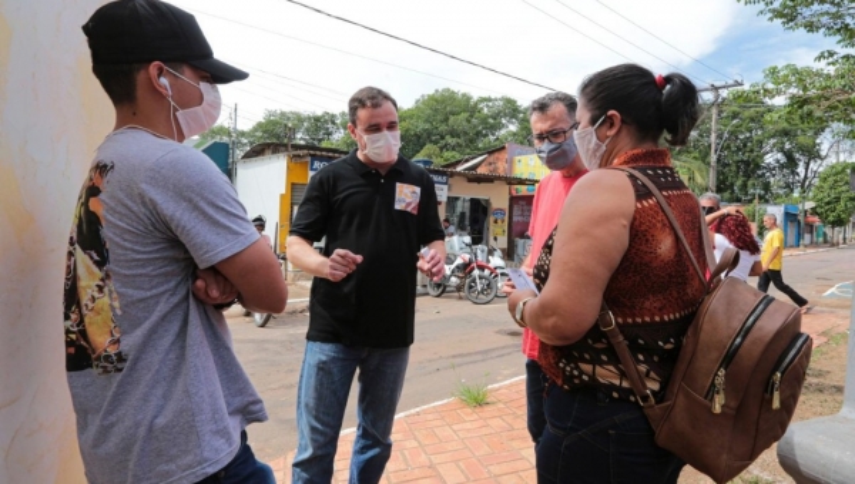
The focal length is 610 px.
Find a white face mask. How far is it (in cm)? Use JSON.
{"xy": [200, 111], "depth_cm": 133.4}
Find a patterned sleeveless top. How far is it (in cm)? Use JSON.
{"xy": [640, 289], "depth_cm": 131.8}
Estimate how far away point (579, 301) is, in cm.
127.2
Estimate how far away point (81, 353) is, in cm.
116.7
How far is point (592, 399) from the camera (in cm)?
137.7
